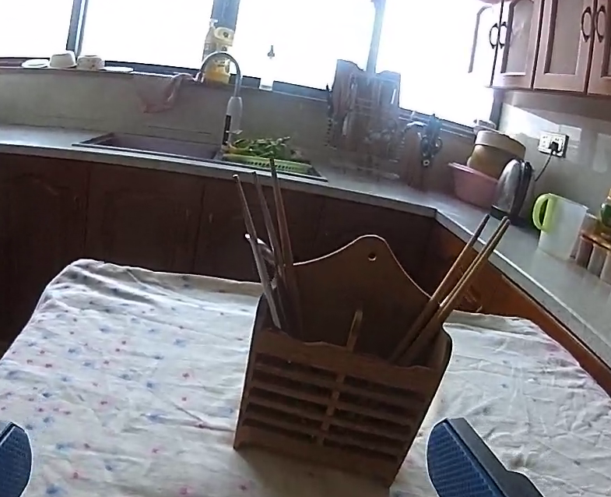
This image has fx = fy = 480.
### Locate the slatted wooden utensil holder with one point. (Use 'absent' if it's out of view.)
<339, 396>

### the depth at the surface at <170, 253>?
1430mm

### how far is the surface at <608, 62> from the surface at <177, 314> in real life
1246mm

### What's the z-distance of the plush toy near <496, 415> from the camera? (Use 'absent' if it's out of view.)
absent

